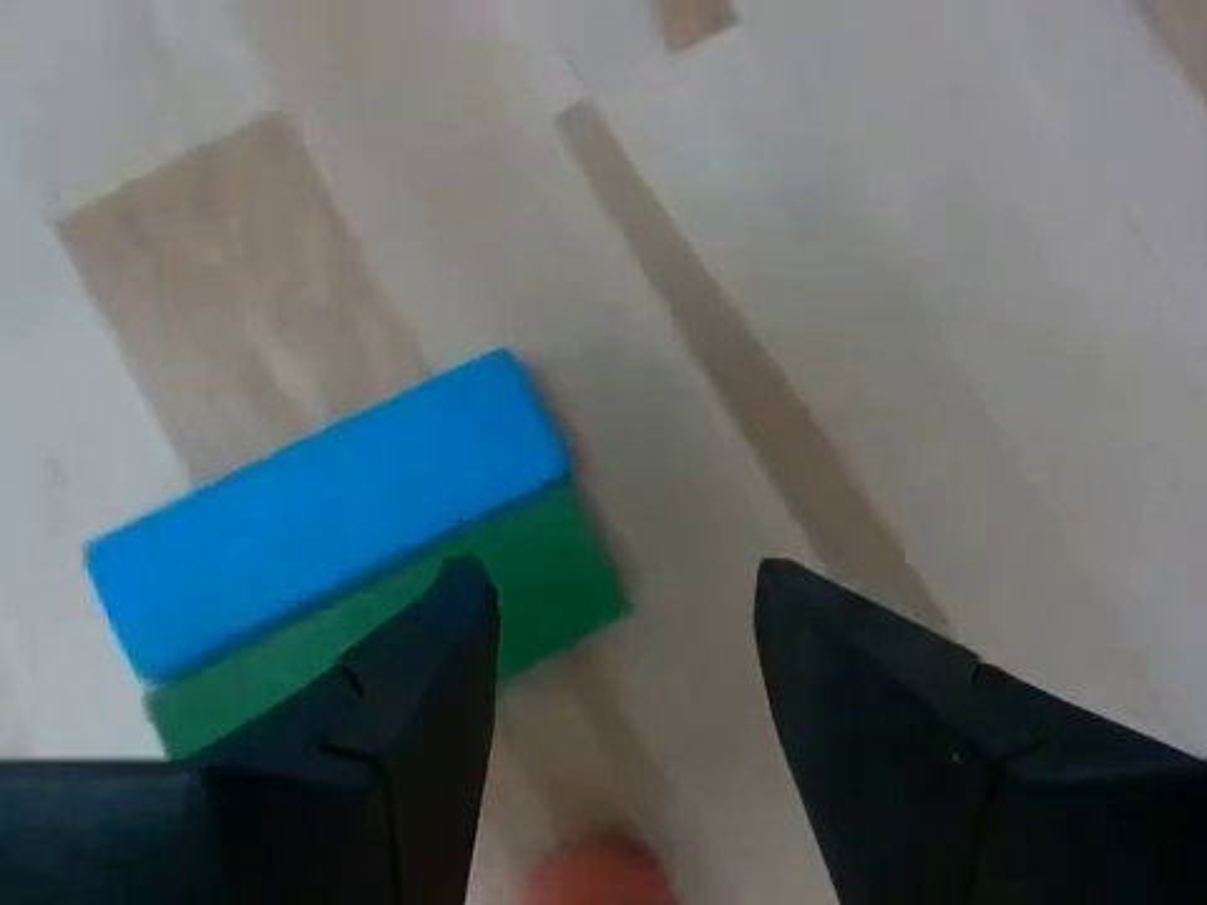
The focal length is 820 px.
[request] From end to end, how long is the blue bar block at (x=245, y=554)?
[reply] 7.5cm
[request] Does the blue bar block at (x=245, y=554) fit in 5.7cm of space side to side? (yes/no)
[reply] yes
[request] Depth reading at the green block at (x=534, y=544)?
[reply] 13.2cm
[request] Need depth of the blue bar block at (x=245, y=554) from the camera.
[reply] 12.8cm
